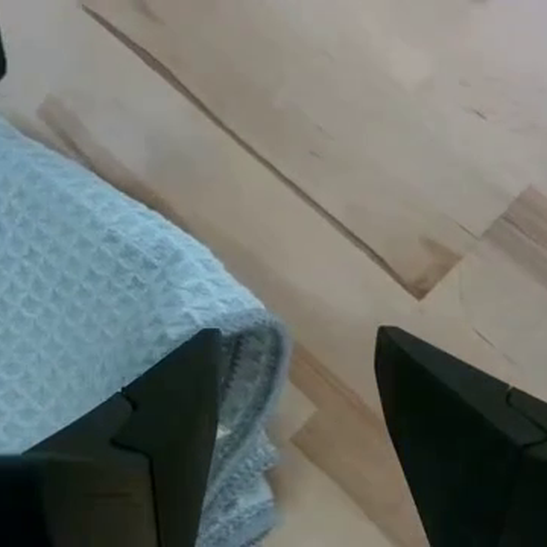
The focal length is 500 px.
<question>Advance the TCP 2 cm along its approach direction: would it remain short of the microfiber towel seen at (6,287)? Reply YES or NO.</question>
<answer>YES</answer>
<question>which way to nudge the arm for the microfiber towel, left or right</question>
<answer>left</answer>
